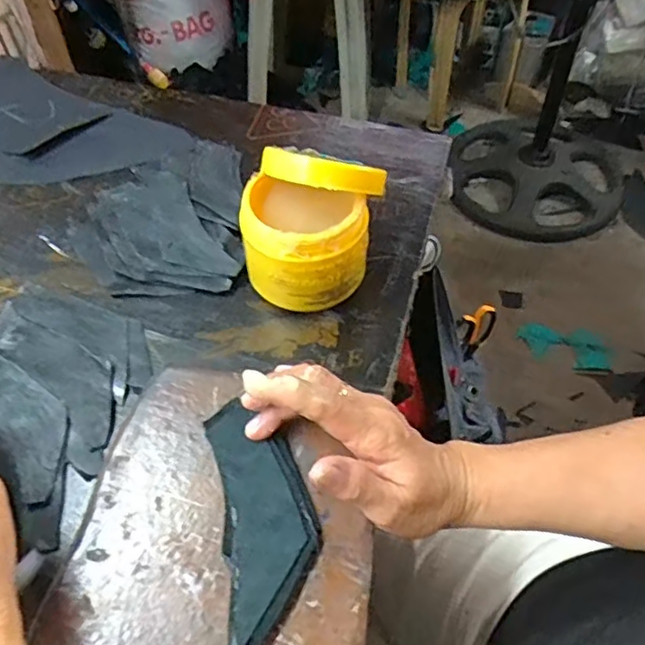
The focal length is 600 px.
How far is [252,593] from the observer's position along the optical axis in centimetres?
33.5

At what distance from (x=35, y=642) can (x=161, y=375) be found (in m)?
0.170

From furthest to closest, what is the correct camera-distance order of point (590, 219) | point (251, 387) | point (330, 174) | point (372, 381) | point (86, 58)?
point (86, 58) → point (590, 219) → point (372, 381) → point (330, 174) → point (251, 387)

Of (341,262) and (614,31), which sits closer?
(341,262)

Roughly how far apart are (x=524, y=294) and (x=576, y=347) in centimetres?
16.0

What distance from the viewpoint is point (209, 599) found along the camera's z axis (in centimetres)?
34.3

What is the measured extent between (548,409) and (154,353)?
0.967 meters

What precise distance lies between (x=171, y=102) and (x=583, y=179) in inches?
47.67

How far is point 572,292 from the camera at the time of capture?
4.485 feet

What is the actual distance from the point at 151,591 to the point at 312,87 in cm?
176.1

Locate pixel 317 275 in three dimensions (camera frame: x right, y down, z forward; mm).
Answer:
(-4, -34, 437)

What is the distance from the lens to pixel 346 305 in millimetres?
484

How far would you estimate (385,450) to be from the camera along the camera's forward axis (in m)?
0.350

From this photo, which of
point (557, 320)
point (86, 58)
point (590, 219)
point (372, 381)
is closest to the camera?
point (372, 381)

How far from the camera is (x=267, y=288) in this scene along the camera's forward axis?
464mm

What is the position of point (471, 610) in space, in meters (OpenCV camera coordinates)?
(0.119, 0.229, 0.500)

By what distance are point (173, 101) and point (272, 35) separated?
121.6cm

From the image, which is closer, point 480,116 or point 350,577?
point 350,577

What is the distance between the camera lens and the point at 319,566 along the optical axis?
352 millimetres

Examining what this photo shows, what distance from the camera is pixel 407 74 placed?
194.0 cm

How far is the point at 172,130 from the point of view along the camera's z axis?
2.006 feet

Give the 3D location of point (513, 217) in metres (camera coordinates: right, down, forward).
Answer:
(0.479, -0.265, 1.494)
